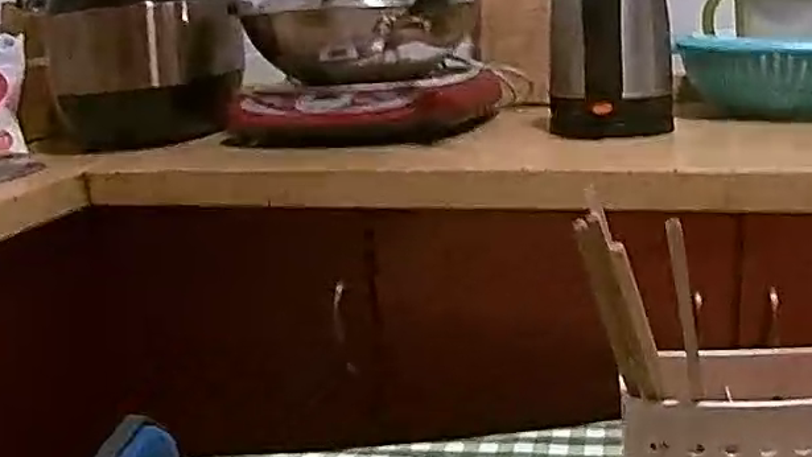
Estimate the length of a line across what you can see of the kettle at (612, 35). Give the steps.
True size ≈ 13.9 cm
Edges: (549, 35), (670, 35)
Size in the image = 670 - 549 = 121 px
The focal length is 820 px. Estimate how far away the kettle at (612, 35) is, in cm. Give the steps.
Distance = focal length × true size / size in the image = 820 × 13.9 / 121 = 94.2 cm
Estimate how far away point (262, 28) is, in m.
0.96
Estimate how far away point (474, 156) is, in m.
0.82
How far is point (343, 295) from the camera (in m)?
0.83
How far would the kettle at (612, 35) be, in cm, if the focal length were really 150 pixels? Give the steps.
Distance = focal length × true size / size in the image = 150 × 13.9 / 121 = 17.2 cm
